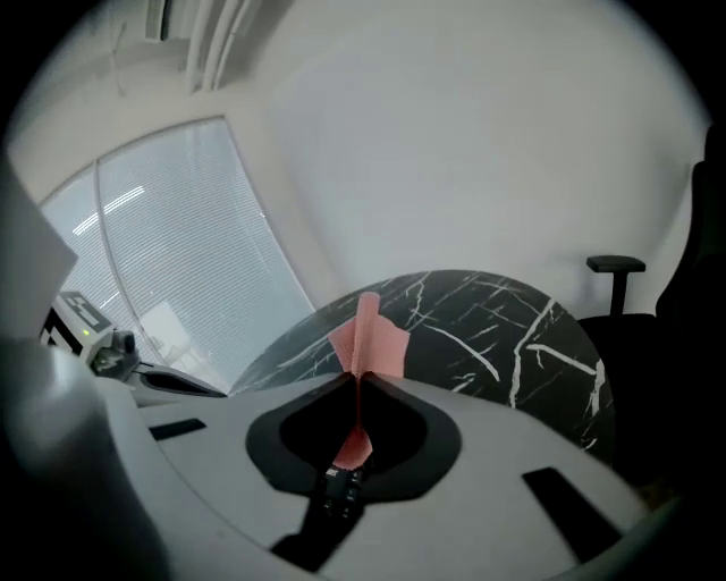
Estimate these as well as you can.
[INFO] the cloth depth (from camera) (centimeters): 11.1
